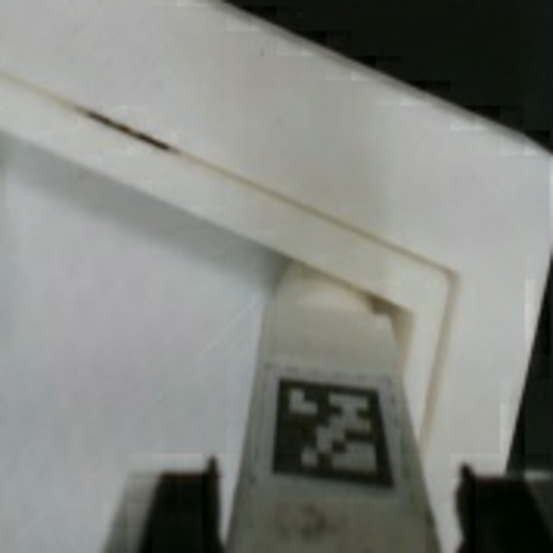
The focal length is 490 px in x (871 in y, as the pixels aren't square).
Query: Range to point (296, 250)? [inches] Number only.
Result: 5.0
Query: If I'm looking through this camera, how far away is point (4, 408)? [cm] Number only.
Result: 16.8
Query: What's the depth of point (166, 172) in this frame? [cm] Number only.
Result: 12.5
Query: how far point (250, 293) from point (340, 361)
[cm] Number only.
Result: 6.4
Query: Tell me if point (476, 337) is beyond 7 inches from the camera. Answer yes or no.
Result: no
